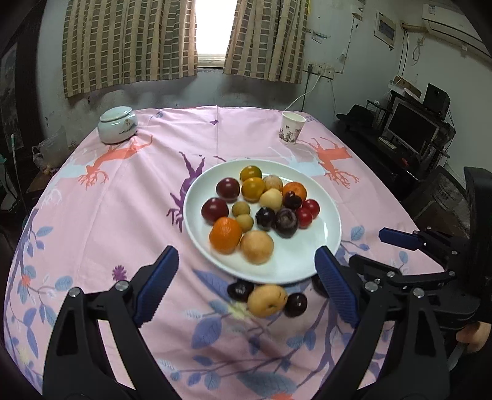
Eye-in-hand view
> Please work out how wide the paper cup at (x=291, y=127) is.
5.9 centimetres
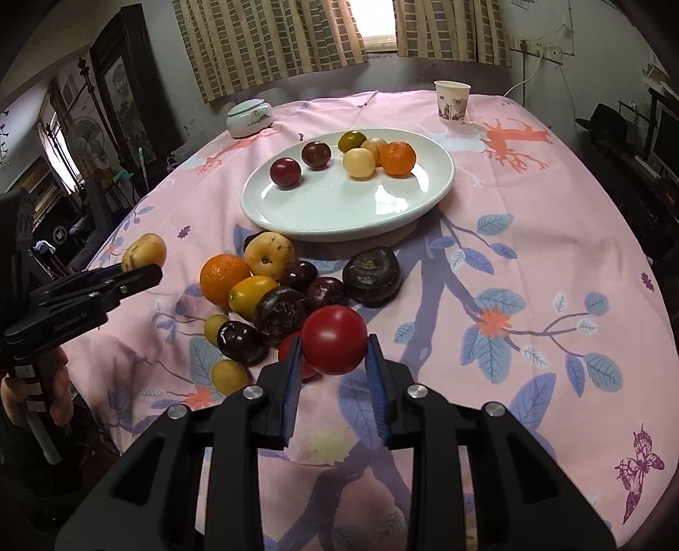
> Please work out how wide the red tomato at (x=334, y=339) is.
2.8 centimetres
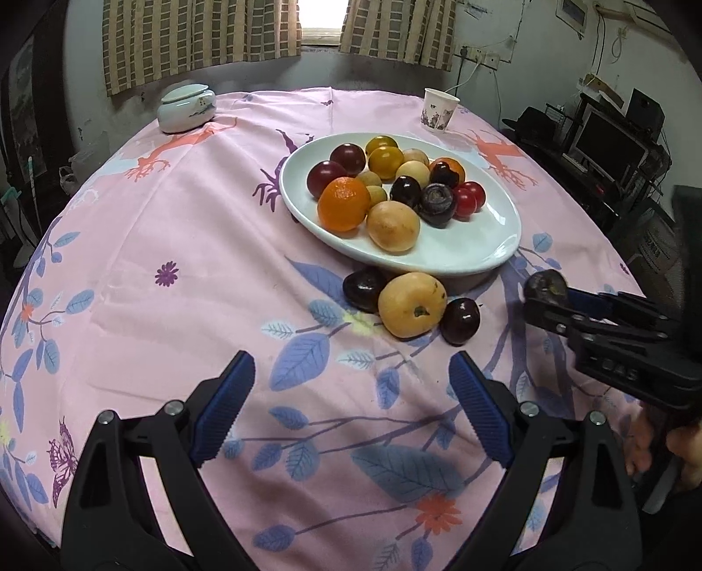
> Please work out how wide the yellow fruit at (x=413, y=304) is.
4.6 centimetres
